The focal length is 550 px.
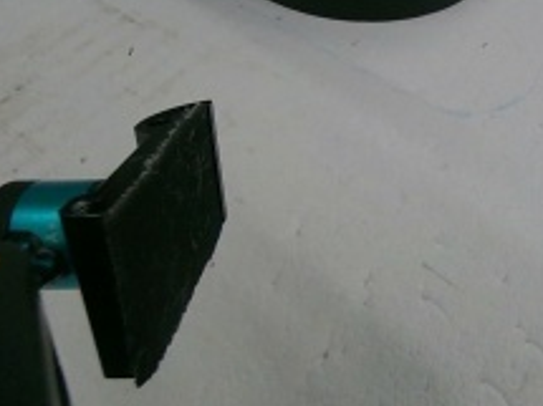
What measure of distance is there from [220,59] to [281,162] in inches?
2.47

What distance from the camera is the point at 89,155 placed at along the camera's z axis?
0.692 ft

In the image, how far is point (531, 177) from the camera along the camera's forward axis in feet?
0.630

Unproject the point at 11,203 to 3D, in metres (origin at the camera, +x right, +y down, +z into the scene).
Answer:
(-0.038, 0.000, 0.091)

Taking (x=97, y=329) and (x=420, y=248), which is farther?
(x=420, y=248)

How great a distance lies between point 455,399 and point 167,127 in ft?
0.363

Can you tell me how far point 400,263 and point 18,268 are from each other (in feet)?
0.414

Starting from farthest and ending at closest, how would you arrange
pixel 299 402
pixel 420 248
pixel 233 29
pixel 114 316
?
pixel 233 29 > pixel 420 248 > pixel 299 402 > pixel 114 316

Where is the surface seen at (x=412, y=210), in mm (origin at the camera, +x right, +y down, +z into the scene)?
(50, 3, 188)

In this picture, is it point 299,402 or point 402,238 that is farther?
point 402,238

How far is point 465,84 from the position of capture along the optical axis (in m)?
0.222

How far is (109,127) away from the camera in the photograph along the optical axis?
0.218 m

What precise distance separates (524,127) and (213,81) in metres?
0.128

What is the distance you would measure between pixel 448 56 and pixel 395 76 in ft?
0.095

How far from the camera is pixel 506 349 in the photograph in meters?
0.158

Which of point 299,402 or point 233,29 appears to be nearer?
point 299,402

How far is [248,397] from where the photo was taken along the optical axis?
158 mm

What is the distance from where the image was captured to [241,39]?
244 millimetres

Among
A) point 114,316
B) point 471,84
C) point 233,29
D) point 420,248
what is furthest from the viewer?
point 233,29

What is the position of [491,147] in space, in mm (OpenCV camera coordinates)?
(85, -21, 201)

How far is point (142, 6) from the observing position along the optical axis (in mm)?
261

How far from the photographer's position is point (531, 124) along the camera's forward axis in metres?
0.207

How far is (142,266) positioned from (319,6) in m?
0.195
